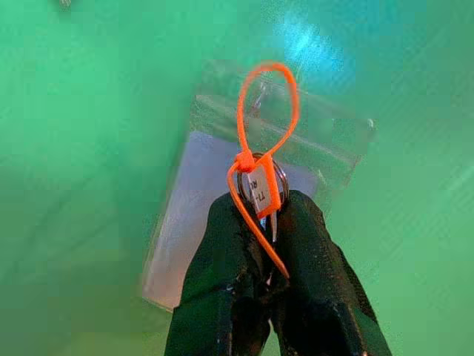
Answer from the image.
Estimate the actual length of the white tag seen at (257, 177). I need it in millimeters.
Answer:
11
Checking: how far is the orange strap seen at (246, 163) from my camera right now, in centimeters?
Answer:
9
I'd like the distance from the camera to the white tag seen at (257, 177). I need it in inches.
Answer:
3
